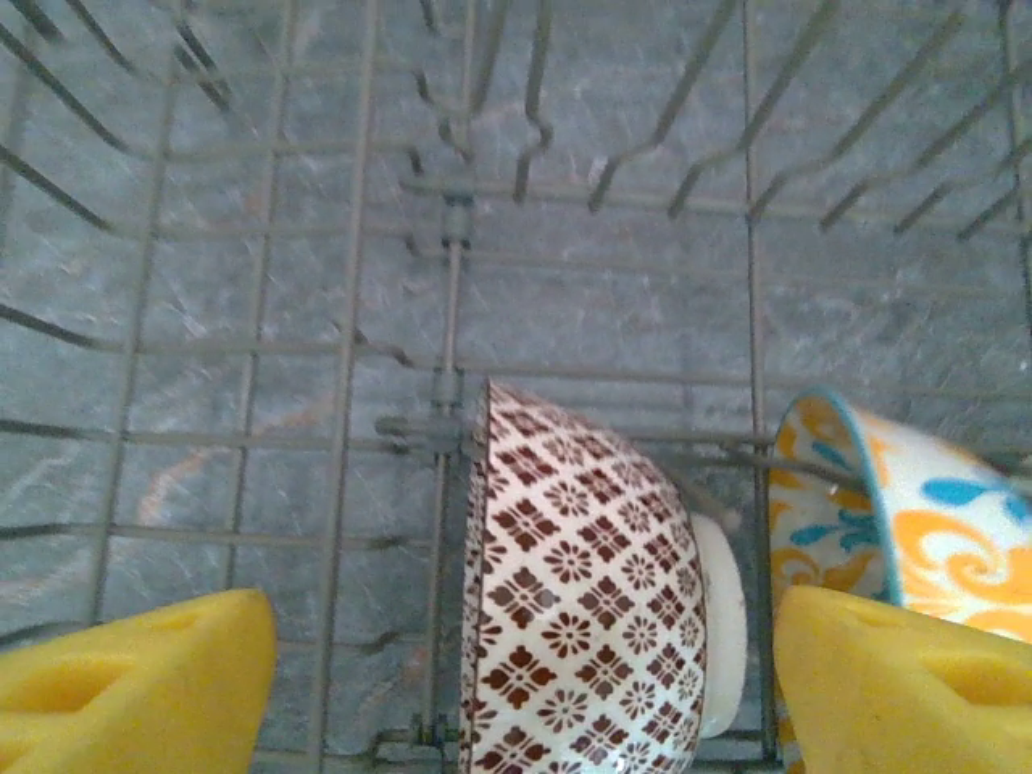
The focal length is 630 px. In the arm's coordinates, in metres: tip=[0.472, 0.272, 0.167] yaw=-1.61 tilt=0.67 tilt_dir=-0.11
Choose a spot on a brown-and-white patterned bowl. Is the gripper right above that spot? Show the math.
Brown-and-white patterned bowl: pixel (581, 597)
Spot straight below the gripper: (520, 606)
Offset right in the image ~ 0.011 m
Offset up in the image ~ 0.000 m
Image right, in the arm's axes = (cos(yaw), sin(yaw)) = (cos(-1.61), sin(-1.61)) = (-0.039, -0.999)
Image up, in the arm's axes = (-sin(yaw), cos(yaw)) = (0.999, -0.039)
Move = offset right * image right + offset up * image up = 0.011 * (-0.039, -0.999) + 0.000 * (0.999, -0.039) = (0.000, -0.011) m
Target = tip + move = (0.472, 0.272) + (0.000, -0.011) = (0.472, 0.261) m
Length of the move = sqrt(0.000**2 + (-0.011)**2) = 0.011 m
Lined up (within 0.02 m)? 0.011 < 0.02, so yes
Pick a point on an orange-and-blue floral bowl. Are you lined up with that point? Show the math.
Orange-and-blue floral bowl: pixel (903, 500)
Spot straight below the gripper: (520, 606)
Offset right in the image ~ 0.076 m
Offset up in the image ~ 0.017 m
Image right, in the arm's axes = (cos(yaw), sin(yaw)) = (cos(-1.61), sin(-1.61)) = (-0.039, -0.999)
Image up, in the arm's axes = (-sin(yaw), cos(yaw)) = (0.999, -0.039)
Move = offset right * image right + offset up * image up = 0.076 * (-0.039, -0.999) + 0.017 * (0.999, -0.039) = (0.014, -0.077) m
Target = tip + move = (0.472, 0.272) + (0.014, -0.077) = (0.486, 0.195) m
Length of the move = sqrt(0.014**2 + (-0.077)**2) = 0.078 m
Lined up (within 0.02 m)? 0.078 >= 0.02, so no
